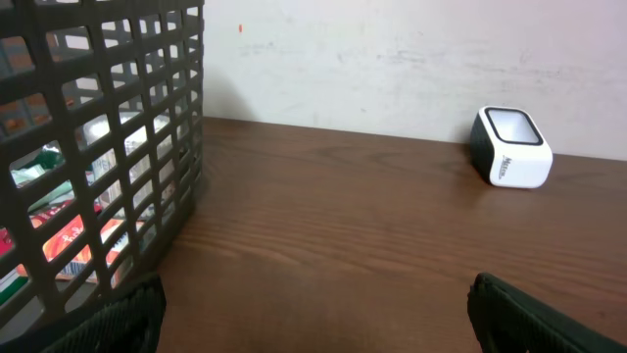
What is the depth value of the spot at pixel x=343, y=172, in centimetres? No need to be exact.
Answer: 48 centimetres
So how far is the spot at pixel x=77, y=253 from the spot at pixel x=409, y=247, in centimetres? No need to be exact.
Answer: 30 centimetres
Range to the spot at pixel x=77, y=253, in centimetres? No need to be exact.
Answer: 18 centimetres
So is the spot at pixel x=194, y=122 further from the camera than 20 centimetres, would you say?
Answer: yes
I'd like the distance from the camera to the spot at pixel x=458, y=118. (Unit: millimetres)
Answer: 584 millimetres
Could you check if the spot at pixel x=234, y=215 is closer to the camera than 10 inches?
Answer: no
